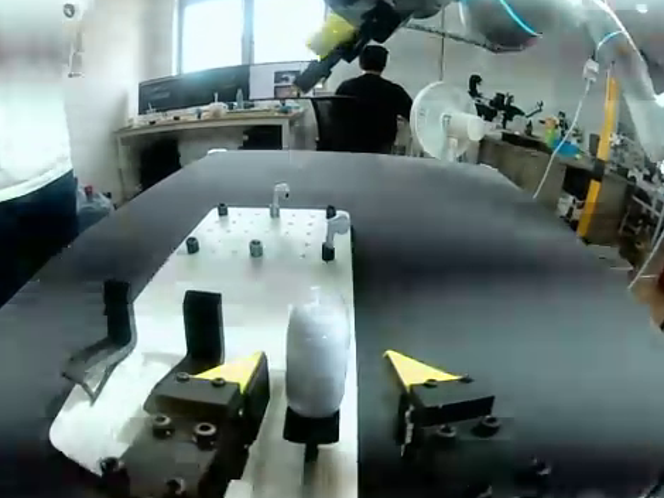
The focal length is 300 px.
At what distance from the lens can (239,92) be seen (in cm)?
222.4

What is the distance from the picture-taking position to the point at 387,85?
161.2cm

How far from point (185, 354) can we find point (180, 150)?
3.257 meters

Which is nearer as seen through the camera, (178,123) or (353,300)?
(353,300)

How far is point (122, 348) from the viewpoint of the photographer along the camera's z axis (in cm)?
13.1

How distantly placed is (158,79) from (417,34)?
2488 millimetres

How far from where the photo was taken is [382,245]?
0.277 meters

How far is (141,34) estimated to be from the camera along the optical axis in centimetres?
198.8

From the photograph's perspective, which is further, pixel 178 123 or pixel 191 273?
pixel 178 123

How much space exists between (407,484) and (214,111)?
2463 millimetres

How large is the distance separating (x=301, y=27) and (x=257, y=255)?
2.974 m

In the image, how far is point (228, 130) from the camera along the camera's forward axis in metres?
2.667

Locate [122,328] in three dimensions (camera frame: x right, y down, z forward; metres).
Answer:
(-0.120, 0.047, 0.136)

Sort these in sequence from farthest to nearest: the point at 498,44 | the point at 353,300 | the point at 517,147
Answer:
the point at 517,147
the point at 498,44
the point at 353,300

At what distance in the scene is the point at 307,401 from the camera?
0.097 meters

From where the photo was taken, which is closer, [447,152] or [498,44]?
[498,44]

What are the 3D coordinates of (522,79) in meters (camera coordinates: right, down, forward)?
(1.934, -1.683, 2.187)

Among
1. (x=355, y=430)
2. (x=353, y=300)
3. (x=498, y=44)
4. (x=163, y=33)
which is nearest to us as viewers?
(x=355, y=430)

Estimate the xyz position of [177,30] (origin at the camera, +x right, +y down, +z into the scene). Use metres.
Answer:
(-1.632, -2.321, 2.207)

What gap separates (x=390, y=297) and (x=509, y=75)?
3161 mm

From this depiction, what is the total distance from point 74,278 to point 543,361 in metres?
0.394

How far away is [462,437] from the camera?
0.063 m

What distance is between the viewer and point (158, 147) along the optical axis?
2592 millimetres
